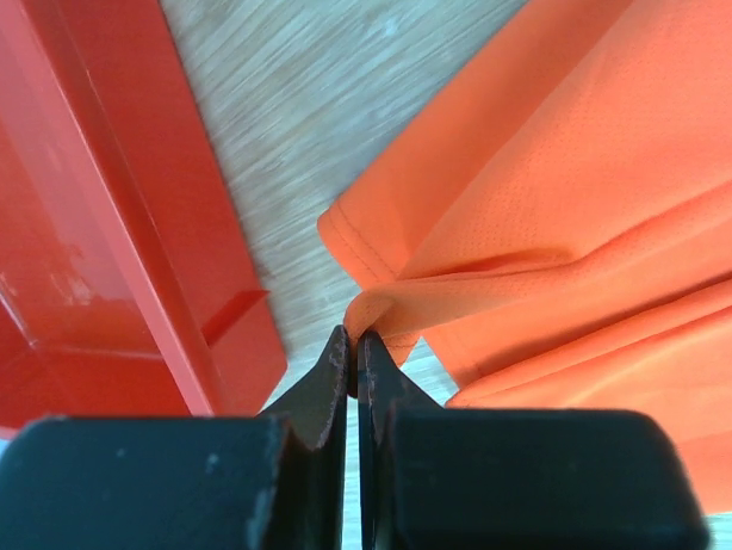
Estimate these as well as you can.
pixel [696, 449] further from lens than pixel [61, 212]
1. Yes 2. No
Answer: 2
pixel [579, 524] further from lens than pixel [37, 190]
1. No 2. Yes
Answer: 1
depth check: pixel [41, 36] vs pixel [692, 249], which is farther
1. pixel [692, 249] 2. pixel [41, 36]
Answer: 1
